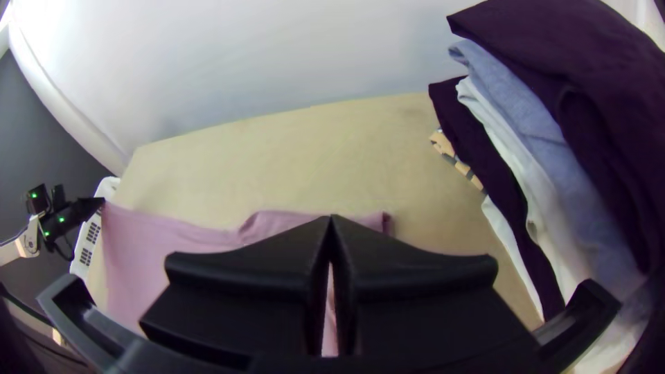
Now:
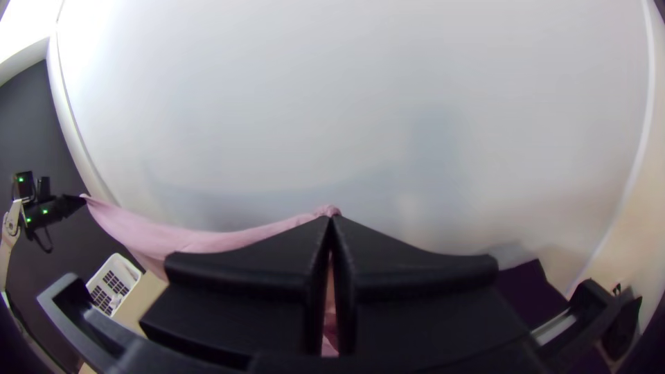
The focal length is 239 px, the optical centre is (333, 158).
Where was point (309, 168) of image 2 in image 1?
out of view
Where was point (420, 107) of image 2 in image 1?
out of view
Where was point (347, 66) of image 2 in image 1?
out of view
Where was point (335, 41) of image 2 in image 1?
out of view
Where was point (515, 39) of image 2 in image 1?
out of view
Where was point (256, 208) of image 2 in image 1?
[201, 14]
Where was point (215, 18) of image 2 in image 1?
out of view
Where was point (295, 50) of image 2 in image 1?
out of view
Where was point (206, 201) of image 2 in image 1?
[156, 41]
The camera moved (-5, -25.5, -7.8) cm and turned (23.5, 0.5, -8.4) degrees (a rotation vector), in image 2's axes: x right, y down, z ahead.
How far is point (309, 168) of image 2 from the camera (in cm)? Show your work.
In image 1: out of view, so can't triangulate
Estimated depth ≈ 39.8 cm
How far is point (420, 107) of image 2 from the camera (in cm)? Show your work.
In image 1: out of view, so can't triangulate
Estimated depth ≈ 29.6 cm
